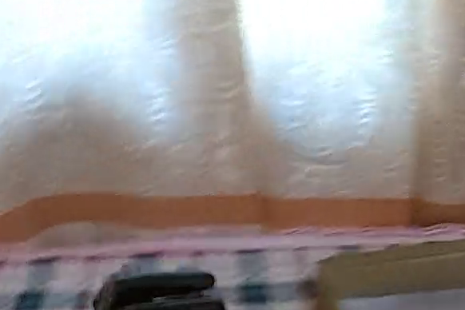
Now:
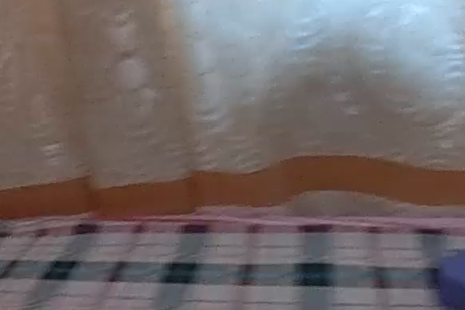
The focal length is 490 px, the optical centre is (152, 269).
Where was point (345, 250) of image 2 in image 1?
[64, 278]
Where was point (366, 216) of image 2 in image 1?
[104, 243]
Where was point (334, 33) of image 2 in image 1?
[60, 91]
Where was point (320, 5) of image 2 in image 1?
[42, 70]
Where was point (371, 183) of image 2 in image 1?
[106, 214]
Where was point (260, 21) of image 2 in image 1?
out of view
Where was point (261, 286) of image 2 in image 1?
out of view
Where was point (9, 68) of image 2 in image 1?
out of view
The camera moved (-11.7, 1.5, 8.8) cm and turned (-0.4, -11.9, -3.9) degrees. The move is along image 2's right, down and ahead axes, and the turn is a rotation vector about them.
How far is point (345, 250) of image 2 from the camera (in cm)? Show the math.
Same point in image 1: (64, 278)
Lens distortion: too large to triangulate
Depth ≈ 30.5 cm
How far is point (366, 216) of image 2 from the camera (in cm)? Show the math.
Same point in image 1: (104, 243)
Lens distortion: too large to triangulate
Depth ≈ 35.1 cm
